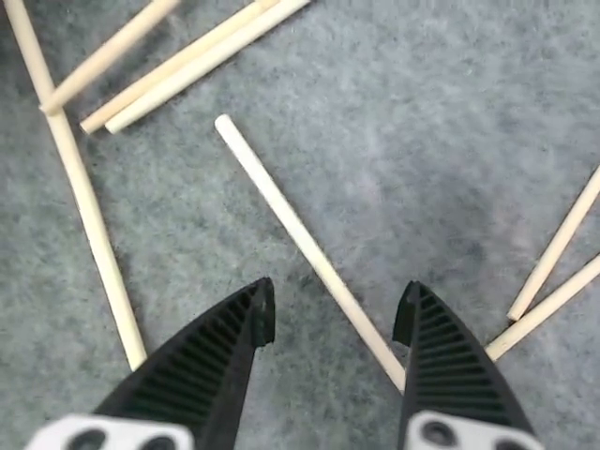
Question: From the camera's point of view, how much farther is point column 450, row 152 than point column 40, row 352 in inches? Use a full sentence.
Answer: The range offset of point column 450, row 152 beyond point column 40, row 352 is 1.3 inches.

Question: Give the depth of the chopstick at column 282, row 207 relative to the camera. Give it in inches. Use a full sentence.
Answer: In camera coordinates, the chopstick at column 282, row 207 has a depth of 6.3 inches.

Question: How far does point column 337, row 176 lie from the point of view of this shot in inches? Use a full sentence.
Answer: In camera coordinates, point column 337, row 176 has a depth of 6.7 inches.

Question: What depth does the camera see point column 253, row 133 at in inches? Use a full sentence.
Answer: Looking through the camera, point column 253, row 133 is about 6.6 inches away.

Question: Is point column 347, row 124 more distant from the camera than 5 inches?
Answer: yes

Question: Compute the depth of point column 322, row 151 in camera coordinates. Give it in inches. Use a full sentence.
Answer: Along the camera's viewing axis, point column 322, row 151 is 6.7 inches out.

